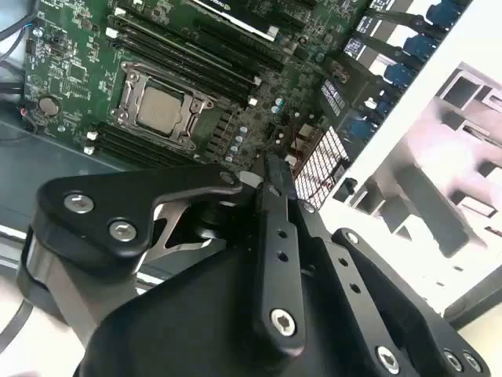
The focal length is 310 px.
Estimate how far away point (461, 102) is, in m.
0.304
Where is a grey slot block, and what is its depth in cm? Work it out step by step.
Position in the image: (450, 229)
Opposite edges: (424, 220), (448, 201)
Apparent span = sqrt((448 - 424)**2 + (220 - 201)**2) = 31 px
Real span ~ 3.0 cm
Depth = focal length * real span / apparent span = 310 * 3.0 / 31 = 30.0 cm
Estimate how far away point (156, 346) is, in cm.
5.6
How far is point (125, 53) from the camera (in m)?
0.314
